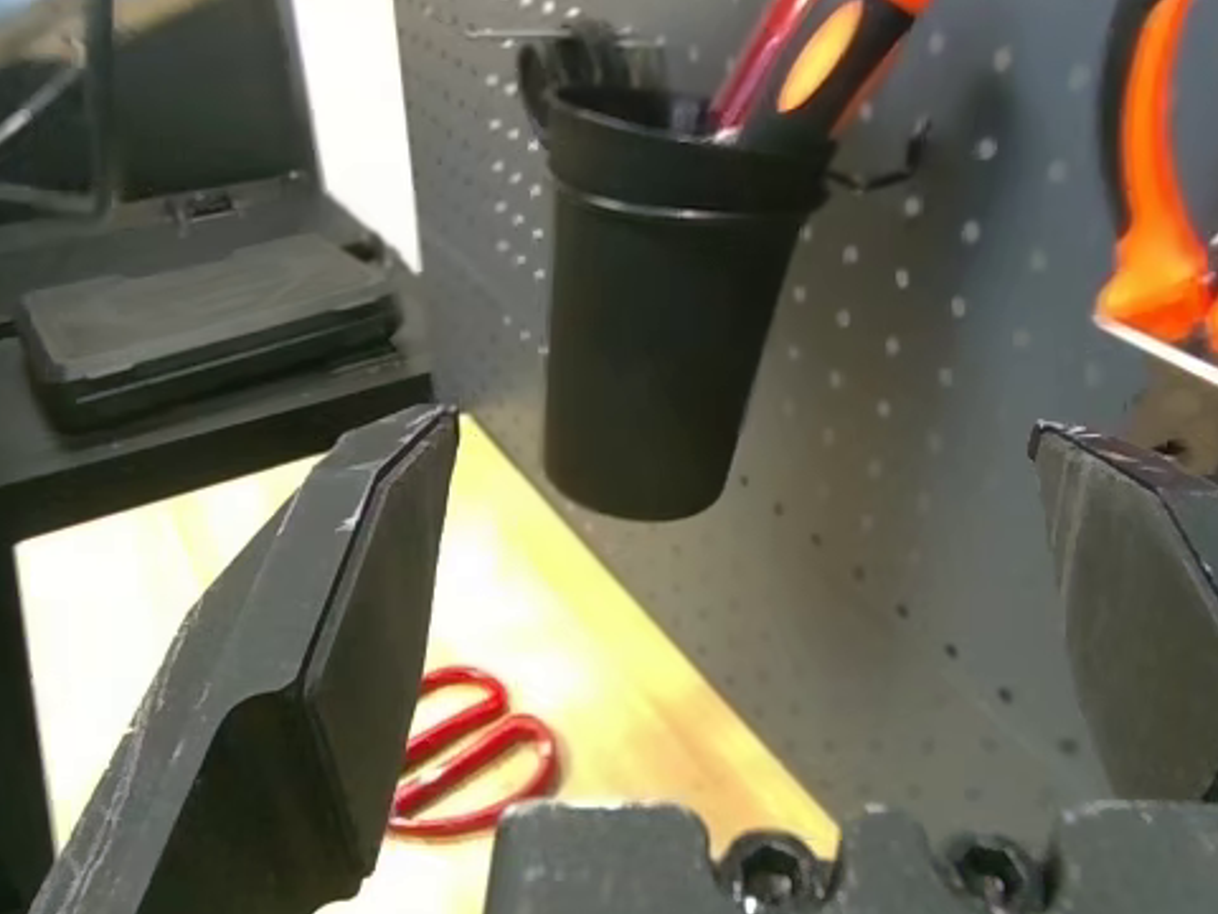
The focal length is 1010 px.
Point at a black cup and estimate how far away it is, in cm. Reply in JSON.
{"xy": [676, 227], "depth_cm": 26.2}
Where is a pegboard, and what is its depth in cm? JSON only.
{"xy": [864, 595], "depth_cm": 38.3}
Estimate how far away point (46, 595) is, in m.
0.556
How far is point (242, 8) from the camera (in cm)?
150.2
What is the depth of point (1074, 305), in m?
0.270
